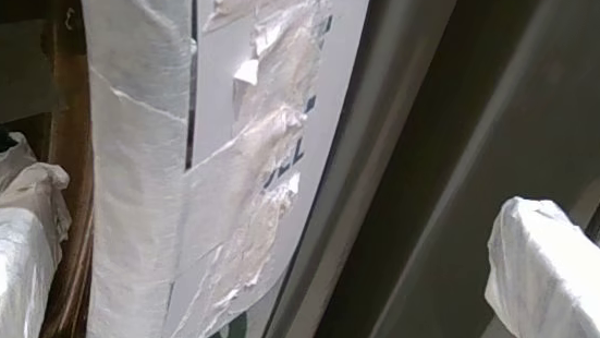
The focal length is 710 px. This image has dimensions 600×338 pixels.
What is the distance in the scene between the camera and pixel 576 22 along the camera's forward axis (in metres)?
0.247

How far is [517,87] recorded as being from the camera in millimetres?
256

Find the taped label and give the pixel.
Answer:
[139, 116]

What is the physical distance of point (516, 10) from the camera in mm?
240

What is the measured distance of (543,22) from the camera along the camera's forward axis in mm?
243

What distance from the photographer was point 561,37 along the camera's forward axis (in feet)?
0.818

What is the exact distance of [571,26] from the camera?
24.8 cm
